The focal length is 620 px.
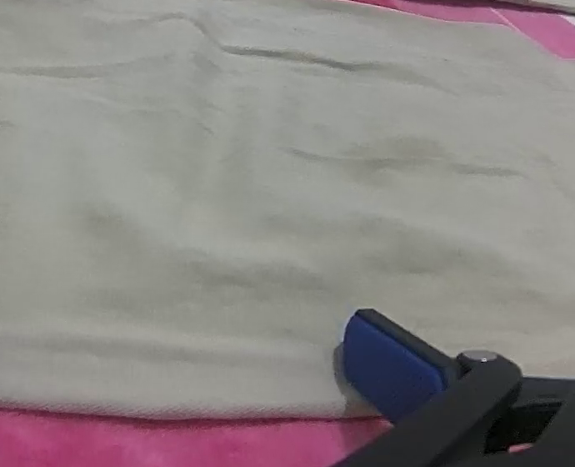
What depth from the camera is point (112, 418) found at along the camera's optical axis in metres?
0.134

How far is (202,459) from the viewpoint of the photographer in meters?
0.132

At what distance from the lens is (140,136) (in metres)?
0.203

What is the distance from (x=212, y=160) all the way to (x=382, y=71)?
0.109 metres

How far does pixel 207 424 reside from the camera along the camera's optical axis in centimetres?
13.9

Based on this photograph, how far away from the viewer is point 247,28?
10.88 inches

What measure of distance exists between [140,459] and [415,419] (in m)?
0.070

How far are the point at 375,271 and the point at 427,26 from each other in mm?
192

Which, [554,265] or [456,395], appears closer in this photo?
[456,395]

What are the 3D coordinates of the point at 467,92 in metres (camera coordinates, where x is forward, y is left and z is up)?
(0.274, -0.085, 0.062)

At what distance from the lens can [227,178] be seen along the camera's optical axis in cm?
19.6

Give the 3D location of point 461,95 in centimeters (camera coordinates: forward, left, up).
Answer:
(27.2, -8.1, 6.0)

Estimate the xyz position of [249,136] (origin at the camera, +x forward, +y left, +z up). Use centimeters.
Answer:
(21.5, 1.3, 3.4)

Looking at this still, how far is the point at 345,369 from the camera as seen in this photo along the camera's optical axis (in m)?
0.151

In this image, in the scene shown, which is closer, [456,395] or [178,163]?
[456,395]

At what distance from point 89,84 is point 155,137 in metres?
0.039

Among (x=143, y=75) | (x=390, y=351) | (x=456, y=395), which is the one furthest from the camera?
(x=143, y=75)

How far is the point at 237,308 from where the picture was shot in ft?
0.529

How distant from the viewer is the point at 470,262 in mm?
191

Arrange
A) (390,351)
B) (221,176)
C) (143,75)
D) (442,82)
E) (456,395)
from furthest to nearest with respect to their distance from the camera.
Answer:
(442,82) → (143,75) → (221,176) → (390,351) → (456,395)

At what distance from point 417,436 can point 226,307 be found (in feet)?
0.287

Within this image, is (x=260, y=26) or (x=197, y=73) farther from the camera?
(x=260, y=26)

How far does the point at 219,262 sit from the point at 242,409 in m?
0.045
